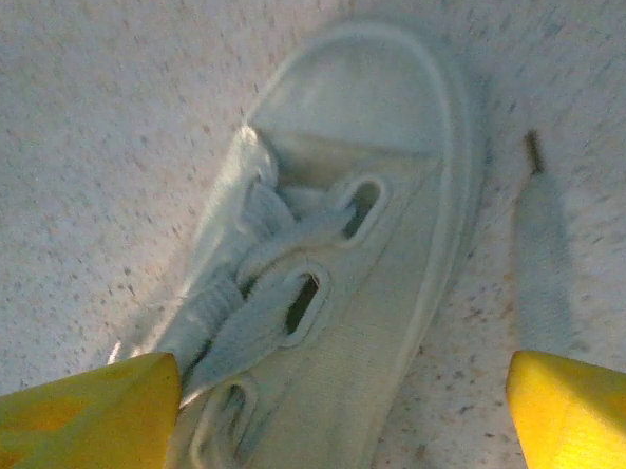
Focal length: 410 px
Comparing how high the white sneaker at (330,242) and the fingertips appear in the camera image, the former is higher.
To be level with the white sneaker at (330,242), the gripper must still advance 3.3 cm.
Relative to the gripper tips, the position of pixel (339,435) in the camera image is lower.
